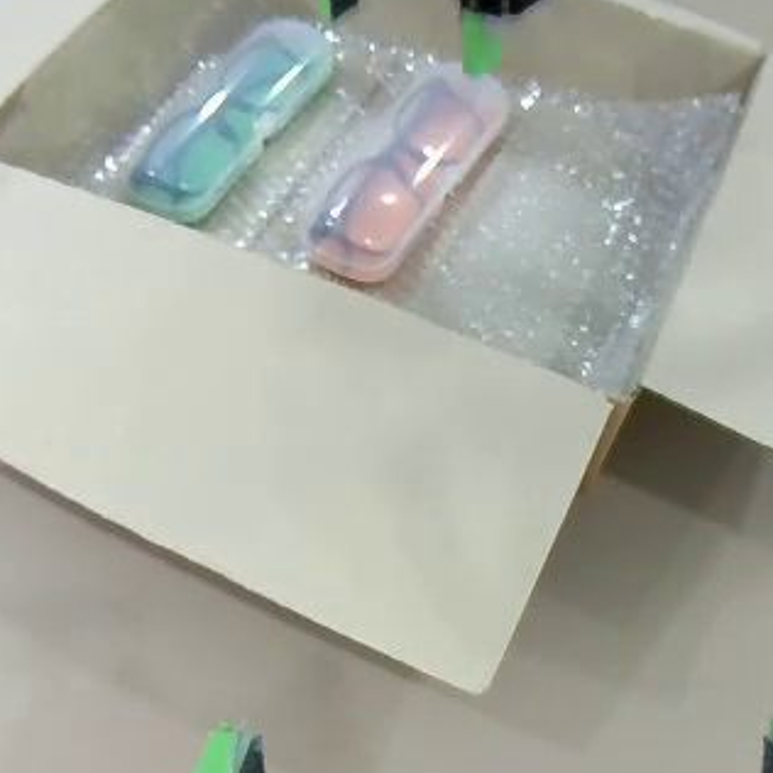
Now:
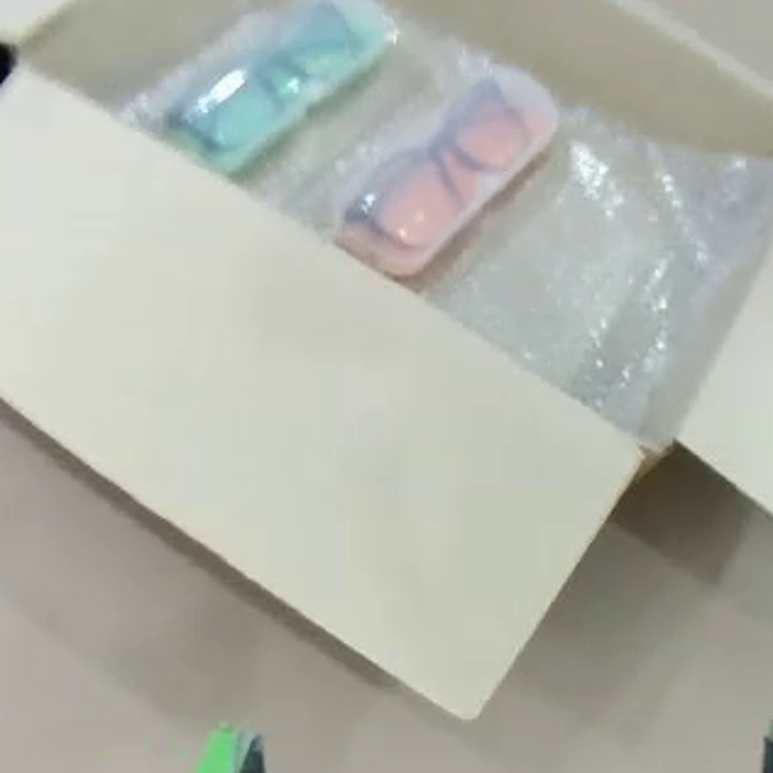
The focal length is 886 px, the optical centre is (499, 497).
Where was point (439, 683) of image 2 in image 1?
[444, 664]
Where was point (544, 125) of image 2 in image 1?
[496, 109]
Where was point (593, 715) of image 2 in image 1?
[626, 676]
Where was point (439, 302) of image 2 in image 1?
[411, 300]
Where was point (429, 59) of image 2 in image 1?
[376, 70]
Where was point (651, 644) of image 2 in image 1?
[677, 596]
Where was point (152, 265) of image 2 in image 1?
[123, 318]
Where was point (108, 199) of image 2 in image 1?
[75, 265]
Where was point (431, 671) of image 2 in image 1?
[435, 653]
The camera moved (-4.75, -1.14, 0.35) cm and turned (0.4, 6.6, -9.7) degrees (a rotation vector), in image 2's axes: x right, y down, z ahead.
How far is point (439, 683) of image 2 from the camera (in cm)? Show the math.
Match in image 1: (444, 664)
Lens distortion: small
Without the rotation = (444, 664) rotated by (-0.4, -6.6, 9.7) degrees = (312, 652)
Disparity in x = 312 - 439 = -127 px
Pixels from centre = 312 - 499 = -187 px
Depth = (focal length × move right - pixels from centre × move ahead) / disparity = (886 × (-4.75) - (-187) × 0.35) / (-127) = (-4208.5 - (-65.45)) / (-127) = -4143.05 / (-127) = 32.6 cm
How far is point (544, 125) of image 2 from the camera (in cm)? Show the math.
Match in image 1: (496, 109)
Lens distortion: too large to triangulate
Depth by eye ≈ 50.7 cm
